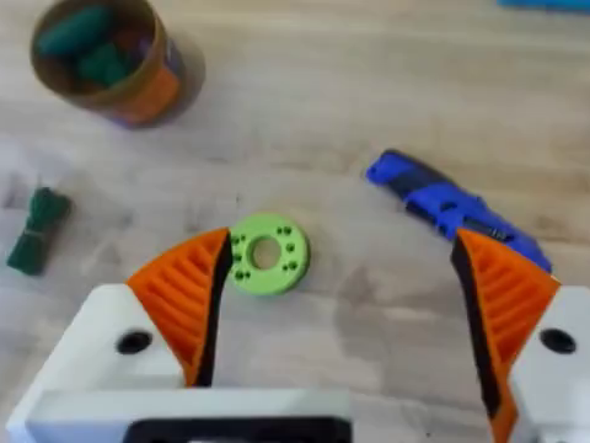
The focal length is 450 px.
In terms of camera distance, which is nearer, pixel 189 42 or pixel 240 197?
pixel 240 197

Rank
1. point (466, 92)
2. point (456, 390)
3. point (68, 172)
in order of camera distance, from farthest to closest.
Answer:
point (68, 172) → point (466, 92) → point (456, 390)

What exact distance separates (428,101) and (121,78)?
0.352m

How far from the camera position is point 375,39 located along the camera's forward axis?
537 millimetres

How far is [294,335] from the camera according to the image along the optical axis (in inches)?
19.01

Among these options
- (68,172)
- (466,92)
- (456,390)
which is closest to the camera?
(456,390)

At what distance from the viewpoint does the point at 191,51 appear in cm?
57.8

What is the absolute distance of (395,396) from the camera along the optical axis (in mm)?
452

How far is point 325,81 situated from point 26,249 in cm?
38.8

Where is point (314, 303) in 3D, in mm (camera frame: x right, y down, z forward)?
(21, 88, 486)

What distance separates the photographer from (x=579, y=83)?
481 millimetres

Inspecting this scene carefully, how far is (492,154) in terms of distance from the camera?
0.482 m

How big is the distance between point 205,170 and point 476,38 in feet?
1.168

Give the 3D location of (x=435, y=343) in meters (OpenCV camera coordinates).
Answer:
(0.145, 0.126, 0.455)

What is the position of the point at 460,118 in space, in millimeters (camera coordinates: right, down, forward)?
(188, -117, 497)

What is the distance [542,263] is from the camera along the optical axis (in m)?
0.421

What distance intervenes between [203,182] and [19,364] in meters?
0.287

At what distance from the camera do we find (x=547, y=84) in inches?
19.17

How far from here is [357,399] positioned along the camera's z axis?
45.9cm

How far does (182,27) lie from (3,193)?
30.1 centimetres

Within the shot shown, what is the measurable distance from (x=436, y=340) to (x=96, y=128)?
47.3 centimetres

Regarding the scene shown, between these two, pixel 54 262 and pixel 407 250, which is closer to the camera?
pixel 407 250
